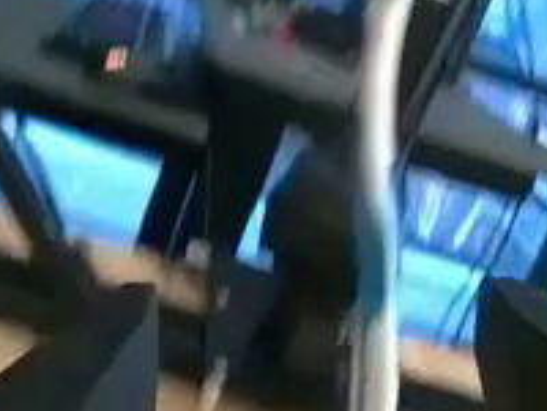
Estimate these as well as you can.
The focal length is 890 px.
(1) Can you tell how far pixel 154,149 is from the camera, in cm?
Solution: 94.0 cm
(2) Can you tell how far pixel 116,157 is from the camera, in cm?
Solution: 94.2 cm
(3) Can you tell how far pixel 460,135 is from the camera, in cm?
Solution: 104.9 cm
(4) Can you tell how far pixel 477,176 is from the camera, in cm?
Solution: 100.9 cm
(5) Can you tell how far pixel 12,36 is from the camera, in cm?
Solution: 99.1 cm
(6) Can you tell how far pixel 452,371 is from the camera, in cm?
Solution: 72.2 cm
